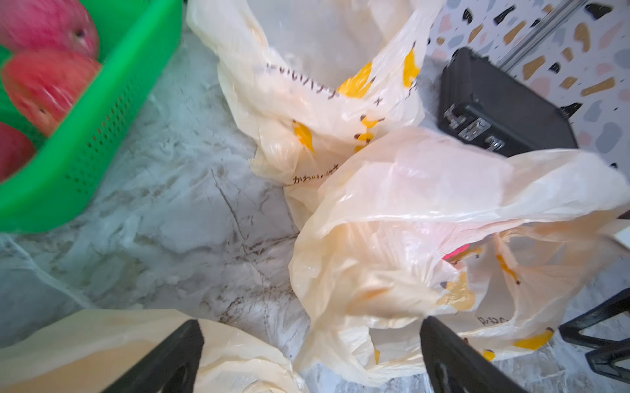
Please compare the surface at (270, 56) and the surface at (296, 140) and say which is nearer to the camera. Answer in JSON.
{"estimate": "surface at (270, 56)"}

Please compare the surface at (119, 207) and the surface at (56, 293) and say which is nearer to the camera. Answer in JSON.
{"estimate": "surface at (56, 293)"}

Please compare the surface at (191, 92) and the surface at (292, 119) and say which is nearer to the camera. Answer in JSON.
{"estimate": "surface at (292, 119)"}

For this image, determine the depth of the surface at (435, 71). Give it in mm. Answer in JSON.
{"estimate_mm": 536}

How far is it from the surface at (270, 56) over to the surface at (191, 92), in mm? Answer in JSON.
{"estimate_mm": 148}

